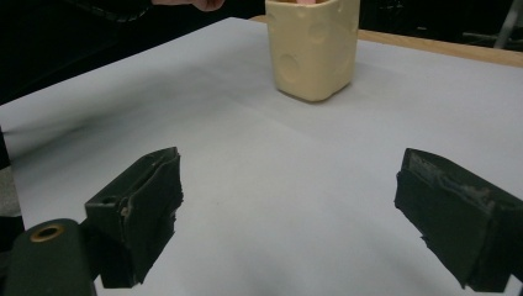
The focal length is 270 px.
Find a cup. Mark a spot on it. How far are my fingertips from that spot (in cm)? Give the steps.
Where the fingertips would meet: pixel (282, 163), depth ~ 11.2 cm
Cup: pixel (312, 28), depth ~ 25.8 cm
Ahead = object depth - fingertip depth = 25.8 - 11.2 = 14.6 cm
Right of the fingertips ~ 4.1 cm
Down from the fingertips ~ -12.1 cm
Straight-line distance = sqrt(ahead**2 + right**2 + down**2) = sqrt(14.6**2 + 4.1**2 + (-12.1)**2) = 19.4 cm
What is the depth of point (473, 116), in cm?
26.4
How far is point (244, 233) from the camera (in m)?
0.20
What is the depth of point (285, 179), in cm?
23.7
